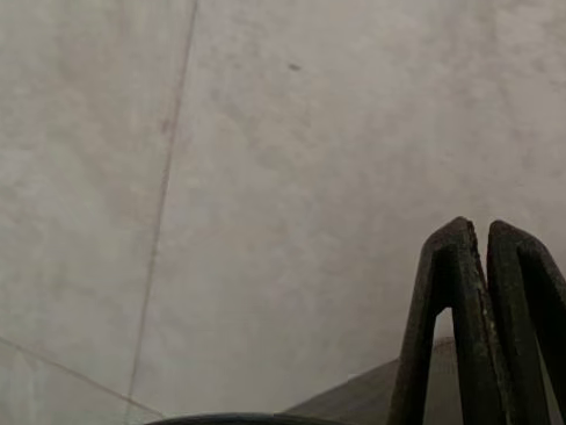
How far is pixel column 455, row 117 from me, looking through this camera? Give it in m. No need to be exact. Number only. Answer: 0.38
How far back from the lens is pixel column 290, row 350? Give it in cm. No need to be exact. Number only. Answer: 45
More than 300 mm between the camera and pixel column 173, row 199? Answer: yes
